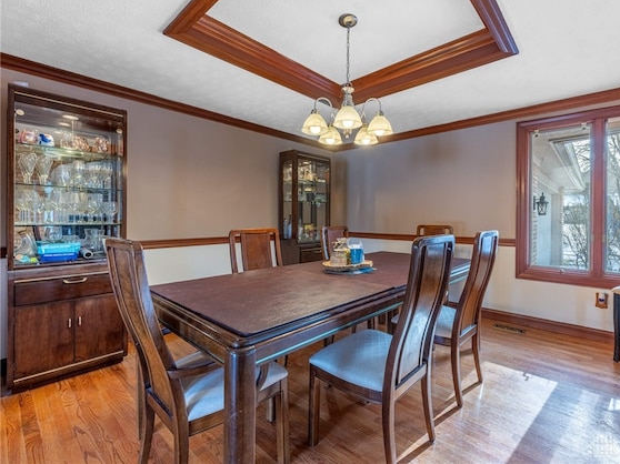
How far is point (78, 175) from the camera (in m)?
2.428
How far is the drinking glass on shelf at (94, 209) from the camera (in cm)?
249.2
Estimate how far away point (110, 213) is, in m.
2.520
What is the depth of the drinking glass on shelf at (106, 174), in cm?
253.6
